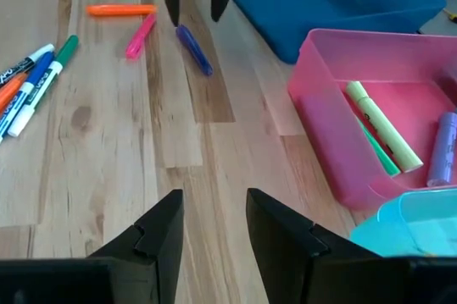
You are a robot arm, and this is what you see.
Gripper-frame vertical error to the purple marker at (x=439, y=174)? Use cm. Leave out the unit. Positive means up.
-6.3
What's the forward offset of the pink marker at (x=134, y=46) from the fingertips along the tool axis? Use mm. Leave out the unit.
238
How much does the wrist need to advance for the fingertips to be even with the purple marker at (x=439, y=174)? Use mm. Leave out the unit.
154
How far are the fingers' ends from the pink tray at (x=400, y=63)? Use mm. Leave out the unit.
369
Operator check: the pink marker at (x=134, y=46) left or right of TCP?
left
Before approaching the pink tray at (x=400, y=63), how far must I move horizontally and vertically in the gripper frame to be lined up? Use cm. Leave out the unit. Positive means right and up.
[25.2, 4.1]
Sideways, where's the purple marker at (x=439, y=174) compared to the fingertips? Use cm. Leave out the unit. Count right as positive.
24.0
